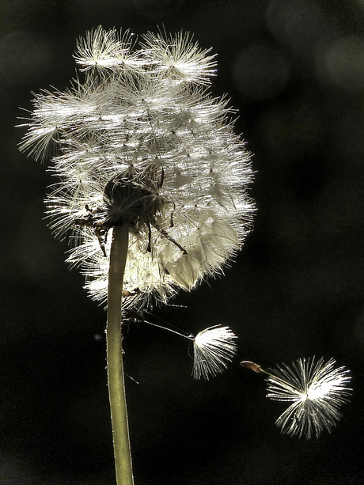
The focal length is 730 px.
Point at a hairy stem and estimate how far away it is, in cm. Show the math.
Position in the image: (118, 357)
Edge pixels: (115, 229), (120, 483)
Apparent span = √((120 − 115)² + (483 − 229)²) = 254 px
Actual span ≈ 4.0 cm
Distance from the camera = focal length × actual span ÷ apparent span = 730 × 4.0 ÷ 254 = 11.5 cm
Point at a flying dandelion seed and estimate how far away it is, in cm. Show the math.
Position in the image: (307, 394)
Edge pixels: (240, 364), (340, 412)
Apparent span = √((340 − 240)² + (412 − 364)²) = 111 px
Actual span ≈ 1.8 cm
Distance from the camera = focal length × actual span ÷ apparent span = 730 × 1.8 ÷ 111 = 11.8 cm
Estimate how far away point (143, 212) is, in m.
0.12
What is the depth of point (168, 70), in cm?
12.4
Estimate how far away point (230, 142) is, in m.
0.12
